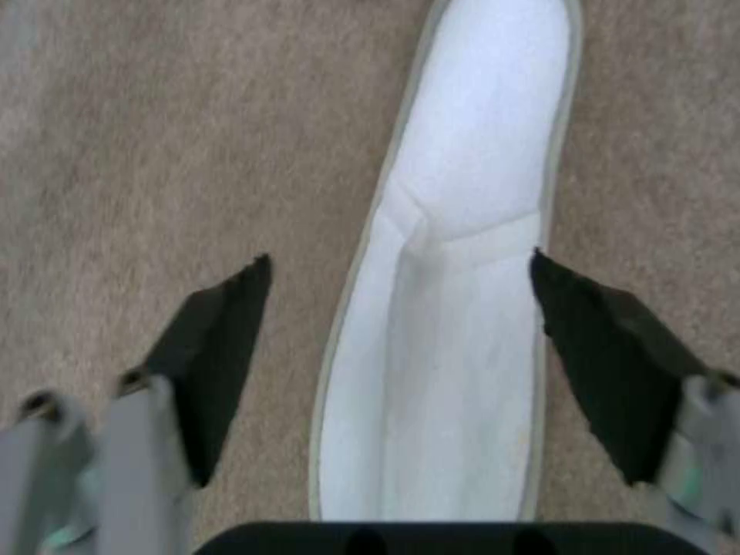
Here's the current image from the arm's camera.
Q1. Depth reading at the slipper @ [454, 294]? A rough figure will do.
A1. 20cm.

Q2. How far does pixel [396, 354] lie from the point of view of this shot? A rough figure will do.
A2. 19cm.

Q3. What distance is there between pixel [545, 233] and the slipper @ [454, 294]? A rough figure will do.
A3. 6cm.

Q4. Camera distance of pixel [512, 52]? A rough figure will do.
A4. 21cm.

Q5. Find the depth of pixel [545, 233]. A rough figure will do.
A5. 20cm.

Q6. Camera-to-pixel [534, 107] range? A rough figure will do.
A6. 21cm.

